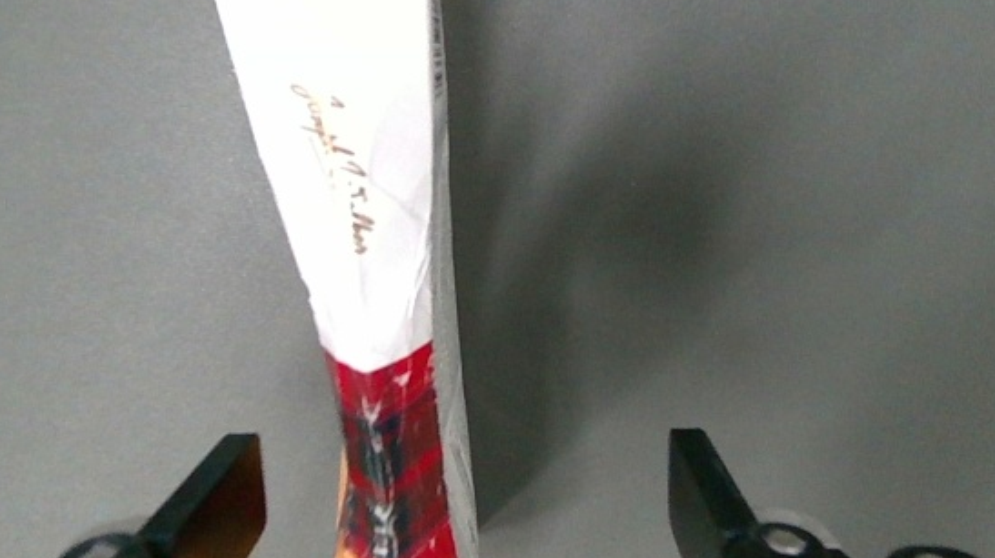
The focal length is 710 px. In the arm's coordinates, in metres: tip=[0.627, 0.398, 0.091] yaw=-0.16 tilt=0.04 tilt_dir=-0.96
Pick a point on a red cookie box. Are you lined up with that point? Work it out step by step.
Red cookie box: at (362, 240)
Going straight down, the gripper lands at: (460, 438)
Offset right in the picture ≈ -0.016 m
Offset up in the picture ≈ 0.054 m
Picture right, in the arm's axes = (cos(yaw), sin(yaw)) = (cos(-0.16), sin(-0.16)) = (0.987, -0.159)
Picture up, in the arm's axes = (-sin(yaw), cos(yaw)) = (0.159, 0.987)
Move = offset right × picture right + offset up × picture up = -0.016 × (0.987, -0.159) + 0.054 × (0.159, 0.987) = (-0.007, 0.056) m
Target = tip + move = (0.627, 0.398) + (-0.007, 0.056) = (0.620, 0.454) m
Length of the move = √((-0.007)² + 0.056²) = 0.056 m
Lined up (within 0.02 m)? 0.056 ≥ 0.02, so no
